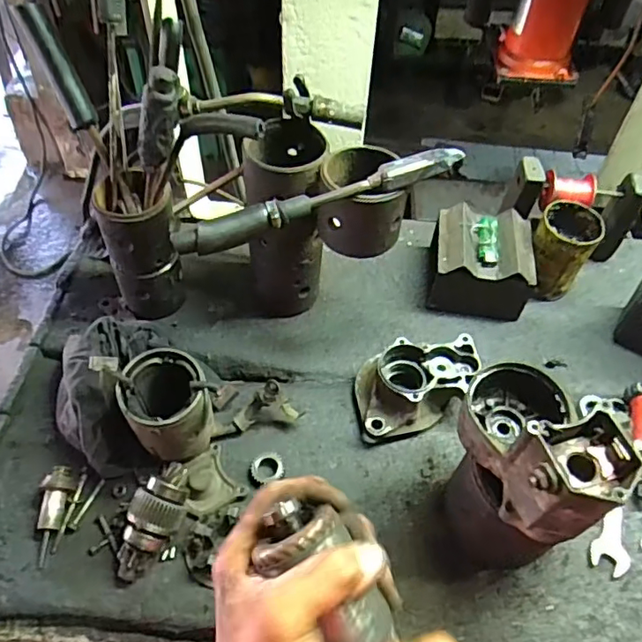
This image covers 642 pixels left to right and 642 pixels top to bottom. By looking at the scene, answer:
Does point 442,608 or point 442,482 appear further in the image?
point 442,482

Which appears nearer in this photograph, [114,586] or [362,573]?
[362,573]

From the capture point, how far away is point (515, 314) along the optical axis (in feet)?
2.435

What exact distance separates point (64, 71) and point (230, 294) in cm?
33.1

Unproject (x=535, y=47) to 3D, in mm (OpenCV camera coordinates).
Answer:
(342, -436, 894)

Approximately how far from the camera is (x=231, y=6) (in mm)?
2239

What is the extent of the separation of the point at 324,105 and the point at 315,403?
0.332 meters

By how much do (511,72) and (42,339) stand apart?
788 mm

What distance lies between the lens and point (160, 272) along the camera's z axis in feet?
2.168

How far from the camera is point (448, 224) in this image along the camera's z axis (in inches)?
29.07

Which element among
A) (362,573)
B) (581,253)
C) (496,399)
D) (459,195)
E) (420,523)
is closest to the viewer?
(362,573)

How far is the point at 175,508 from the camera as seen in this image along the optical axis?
545mm

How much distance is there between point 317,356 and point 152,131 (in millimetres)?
324

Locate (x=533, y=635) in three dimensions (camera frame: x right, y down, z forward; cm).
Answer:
(19.7, 29.1, 52.0)

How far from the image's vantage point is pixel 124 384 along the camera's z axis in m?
0.544

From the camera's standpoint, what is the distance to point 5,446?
610mm

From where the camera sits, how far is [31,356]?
2.192 ft

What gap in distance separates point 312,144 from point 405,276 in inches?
10.08

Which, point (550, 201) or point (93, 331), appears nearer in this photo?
point (93, 331)

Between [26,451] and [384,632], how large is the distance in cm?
47.5

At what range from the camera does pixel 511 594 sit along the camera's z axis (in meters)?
0.546

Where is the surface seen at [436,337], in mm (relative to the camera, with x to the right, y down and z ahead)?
(146, 21, 710)

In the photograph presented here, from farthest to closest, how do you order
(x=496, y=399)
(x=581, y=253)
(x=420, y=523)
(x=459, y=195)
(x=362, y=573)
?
1. (x=459, y=195)
2. (x=581, y=253)
3. (x=420, y=523)
4. (x=496, y=399)
5. (x=362, y=573)
